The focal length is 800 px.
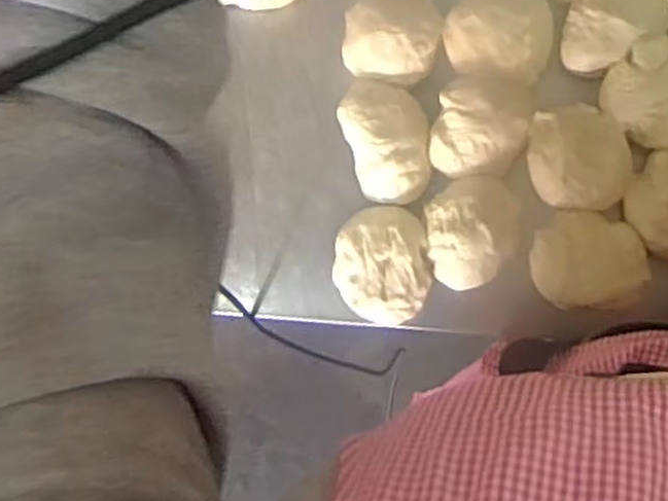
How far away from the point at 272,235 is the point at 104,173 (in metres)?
0.368

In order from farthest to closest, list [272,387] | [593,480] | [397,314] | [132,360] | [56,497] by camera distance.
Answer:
1. [272,387]
2. [397,314]
3. [593,480]
4. [132,360]
5. [56,497]

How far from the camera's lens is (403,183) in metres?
0.555

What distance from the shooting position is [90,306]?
0.228m

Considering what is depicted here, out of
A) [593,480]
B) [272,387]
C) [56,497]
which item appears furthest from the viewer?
[272,387]

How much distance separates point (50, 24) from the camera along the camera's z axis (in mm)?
224

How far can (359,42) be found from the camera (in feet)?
1.850

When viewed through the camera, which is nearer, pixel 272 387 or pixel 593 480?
pixel 593 480

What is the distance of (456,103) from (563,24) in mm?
92

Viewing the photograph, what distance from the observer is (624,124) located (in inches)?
20.58

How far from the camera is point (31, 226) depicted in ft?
0.739

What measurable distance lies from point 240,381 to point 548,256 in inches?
37.70

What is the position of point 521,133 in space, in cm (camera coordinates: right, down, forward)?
(12.8, -8.0, 53.9)

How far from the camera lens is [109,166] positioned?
24.7 cm

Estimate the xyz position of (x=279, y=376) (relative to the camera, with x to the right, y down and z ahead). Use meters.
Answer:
(-0.096, 0.223, 1.422)

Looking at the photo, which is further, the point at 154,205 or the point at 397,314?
the point at 397,314

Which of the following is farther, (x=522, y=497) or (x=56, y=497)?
(x=522, y=497)

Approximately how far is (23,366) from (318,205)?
1.304 feet

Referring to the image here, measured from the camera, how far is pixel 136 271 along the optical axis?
0.249 meters

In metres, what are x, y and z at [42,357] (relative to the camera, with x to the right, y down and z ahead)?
(-0.076, 0.028, 0.215)

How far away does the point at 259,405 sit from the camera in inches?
56.08

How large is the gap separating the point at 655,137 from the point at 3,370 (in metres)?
0.443

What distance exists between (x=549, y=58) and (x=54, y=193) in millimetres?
411
